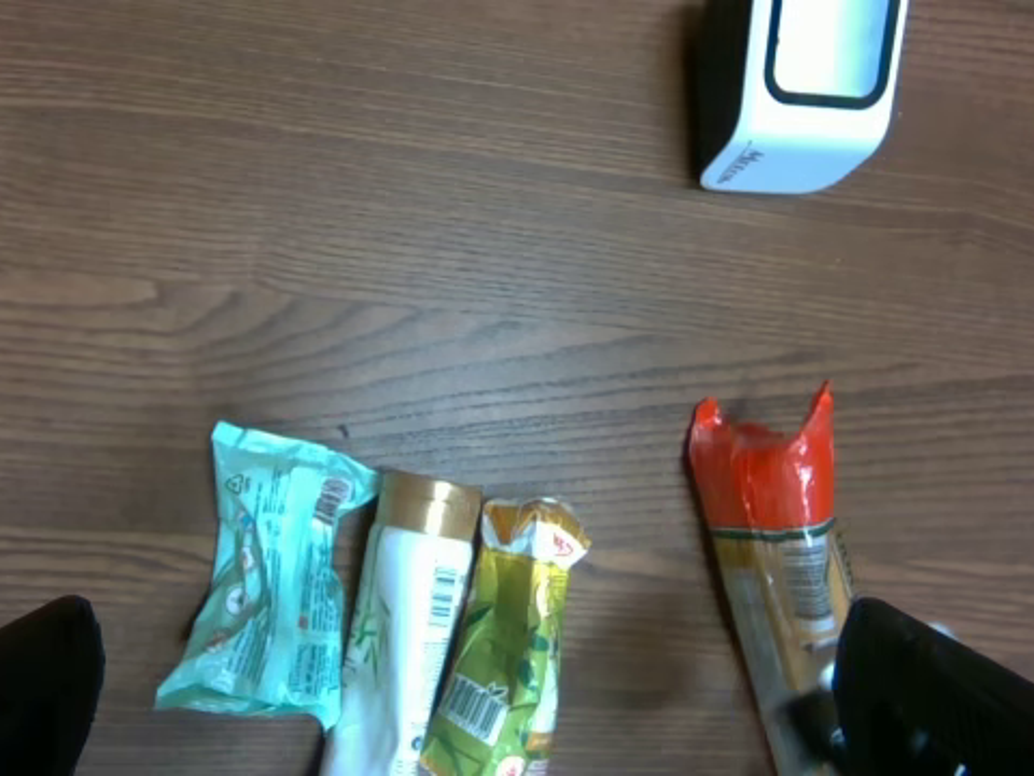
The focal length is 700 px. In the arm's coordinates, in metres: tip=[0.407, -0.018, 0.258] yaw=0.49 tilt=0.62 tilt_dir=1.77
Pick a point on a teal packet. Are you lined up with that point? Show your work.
Teal packet: pixel (261, 660)
Spot straight below the gripper: (347, 526)
Gap right in the image ≈ -0.025 m
Gap up in the image ≈ 0.001 m
Image right, in the arm's axes = (cos(yaw), sin(yaw)) = (cos(0.49), sin(0.49)) = (0.882, 0.471)
Image up, in the arm's axes = (-sin(yaw), cos(yaw)) = (-0.471, 0.882)
Move = gap right × image right + gap up × image up = -0.025 × (0.882, 0.471) + 0.001 × (-0.471, 0.882) = (-0.023, -0.011) m
Goal = tip + move = (0.407, -0.018) + (-0.023, -0.011) = (0.384, -0.029) m
Length of the move = √((-0.023)² + (-0.011)²) = 0.025 m
Lined up (within 0.02 m)? 0.025 ≥ 0.02, so no
